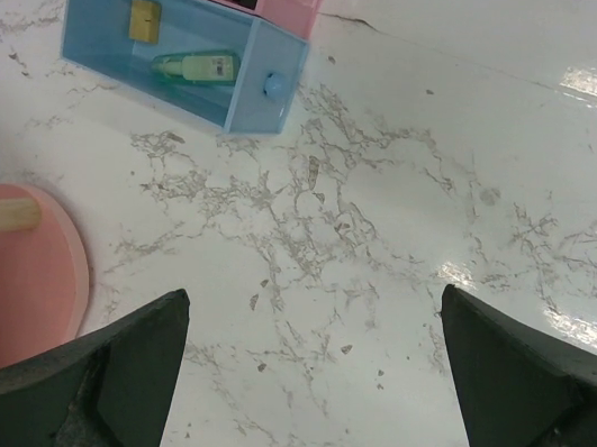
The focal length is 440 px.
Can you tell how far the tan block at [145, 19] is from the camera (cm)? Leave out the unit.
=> 38.1
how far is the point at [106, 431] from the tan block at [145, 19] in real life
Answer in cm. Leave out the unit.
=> 37.1
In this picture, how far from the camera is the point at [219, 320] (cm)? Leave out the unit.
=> 41.0
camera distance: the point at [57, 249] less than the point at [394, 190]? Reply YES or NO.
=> NO.
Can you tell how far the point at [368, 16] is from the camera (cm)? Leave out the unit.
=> 32.5
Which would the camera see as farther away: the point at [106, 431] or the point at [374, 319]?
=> point at [374, 319]
